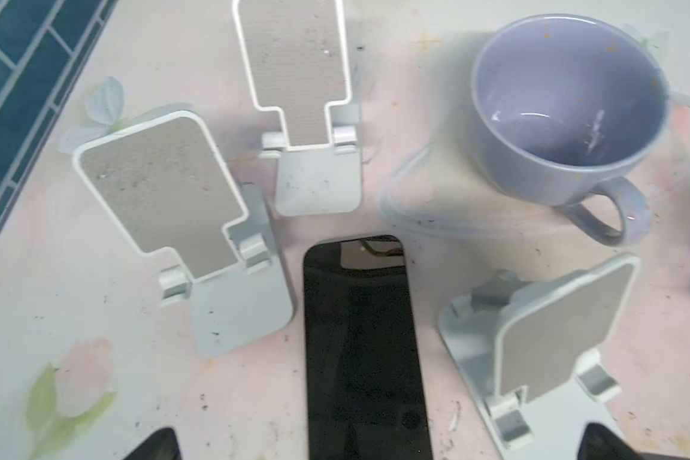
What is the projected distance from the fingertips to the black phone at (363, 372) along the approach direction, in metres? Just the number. 0.123
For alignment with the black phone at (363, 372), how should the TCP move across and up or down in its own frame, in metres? left: 0.005, then down: 0.111
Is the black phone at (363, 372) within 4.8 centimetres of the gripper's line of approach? no
